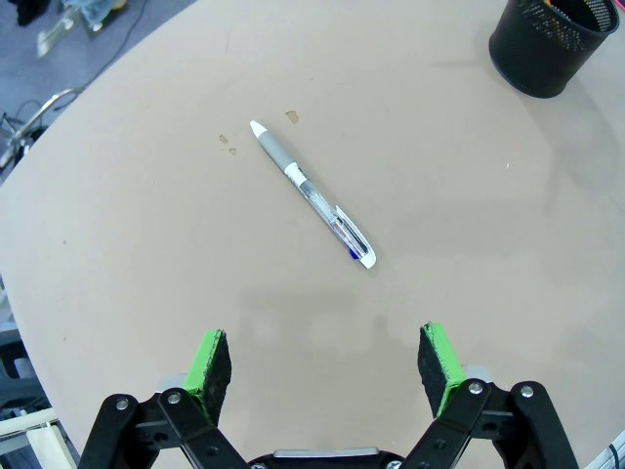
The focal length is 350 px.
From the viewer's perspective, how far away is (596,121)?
0.738ft

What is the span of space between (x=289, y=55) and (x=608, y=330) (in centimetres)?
35.1

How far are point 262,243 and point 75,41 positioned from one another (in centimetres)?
208.9

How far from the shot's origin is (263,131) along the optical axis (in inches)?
10.13

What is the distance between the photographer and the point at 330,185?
0.252 metres

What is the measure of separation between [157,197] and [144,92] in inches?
4.33

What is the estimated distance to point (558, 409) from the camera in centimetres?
20.6

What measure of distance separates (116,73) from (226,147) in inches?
6.58

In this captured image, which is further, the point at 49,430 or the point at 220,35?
the point at 49,430

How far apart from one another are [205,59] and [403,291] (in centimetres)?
25.9

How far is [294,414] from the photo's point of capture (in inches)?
9.34

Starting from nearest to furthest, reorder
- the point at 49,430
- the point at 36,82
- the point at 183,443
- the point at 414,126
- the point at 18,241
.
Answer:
the point at 183,443 < the point at 414,126 < the point at 18,241 < the point at 49,430 < the point at 36,82

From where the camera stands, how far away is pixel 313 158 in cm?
25.6

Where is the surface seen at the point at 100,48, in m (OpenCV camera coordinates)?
(-1.092, -0.984, 1.402)

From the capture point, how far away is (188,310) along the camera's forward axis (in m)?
0.258

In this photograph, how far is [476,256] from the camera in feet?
0.758

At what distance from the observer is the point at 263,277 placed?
0.252m

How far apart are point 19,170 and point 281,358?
0.368 metres

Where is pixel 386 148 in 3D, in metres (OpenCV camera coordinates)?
(0.054, -0.067, 0.249)

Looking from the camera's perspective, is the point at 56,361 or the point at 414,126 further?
the point at 56,361

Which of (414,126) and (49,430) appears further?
(49,430)

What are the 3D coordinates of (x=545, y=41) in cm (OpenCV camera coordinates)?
(15.5, -13.2, 17.2)

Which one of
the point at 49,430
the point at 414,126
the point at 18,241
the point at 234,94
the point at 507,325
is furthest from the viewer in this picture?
the point at 49,430
